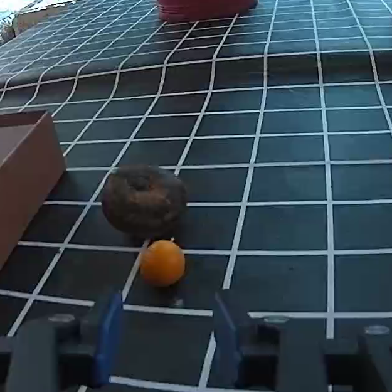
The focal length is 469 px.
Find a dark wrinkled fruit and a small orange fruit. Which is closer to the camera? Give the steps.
Dark wrinkled fruit: pixel (144, 199), depth ≈ 23.5 cm
Small orange fruit: pixel (161, 262), depth ≈ 20.8 cm
Depths: 20.8 < 23.5
Closer: small orange fruit
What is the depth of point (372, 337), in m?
0.082
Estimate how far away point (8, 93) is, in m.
0.484
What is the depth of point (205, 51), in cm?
43.4
